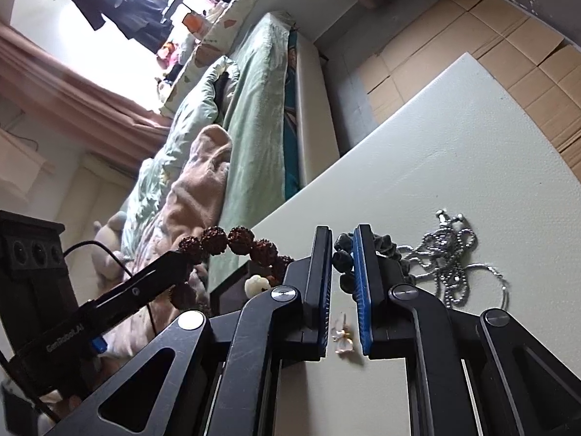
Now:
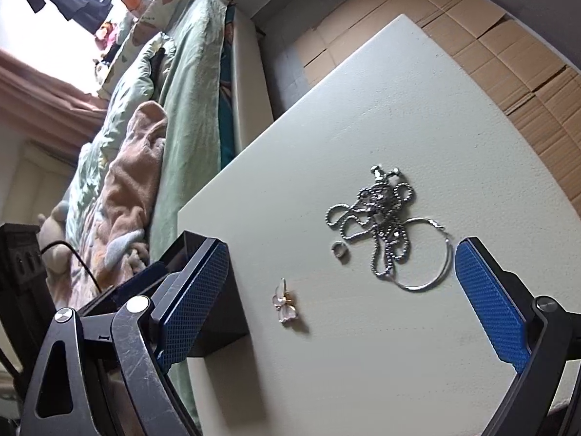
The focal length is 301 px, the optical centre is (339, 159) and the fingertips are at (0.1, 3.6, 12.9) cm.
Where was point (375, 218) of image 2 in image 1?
[437, 262]
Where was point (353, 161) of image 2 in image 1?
[417, 202]
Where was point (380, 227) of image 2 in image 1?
[442, 271]
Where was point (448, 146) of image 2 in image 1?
[511, 193]
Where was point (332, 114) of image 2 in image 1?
[399, 154]
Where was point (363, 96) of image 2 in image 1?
[429, 137]
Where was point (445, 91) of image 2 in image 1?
[507, 136]
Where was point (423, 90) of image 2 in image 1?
[488, 134]
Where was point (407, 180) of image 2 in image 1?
[470, 226]
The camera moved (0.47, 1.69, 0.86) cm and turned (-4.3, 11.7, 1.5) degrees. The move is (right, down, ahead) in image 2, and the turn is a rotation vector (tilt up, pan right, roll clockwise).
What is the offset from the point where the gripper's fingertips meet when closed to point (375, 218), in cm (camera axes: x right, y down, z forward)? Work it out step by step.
Match in image 1: (437, 262)
Lens distortion: too large to triangulate
Estimated depth: about 22.7 cm
Right of the camera: about 2.7 cm
Down from the camera: about 4.6 cm
Offset = (right, down, depth) - fingertips = (2.7, 4.6, 22.7) - (0.1, 3.6, 12.9) = (2.6, 1.0, 9.8) cm
Between the fingers? no
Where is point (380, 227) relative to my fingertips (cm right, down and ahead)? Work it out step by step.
Match in image 1: (442, 271)
Lens distortion: too large to triangulate
Estimated depth: about 22.1 cm
Right of the camera: about 3.1 cm
Down from the camera: about 5.2 cm
Offset = (right, down, depth) - fingertips = (3.1, 5.2, 22.1) - (0.1, 3.6, 12.9) = (3.0, 1.6, 9.2) cm
Between the fingers? no
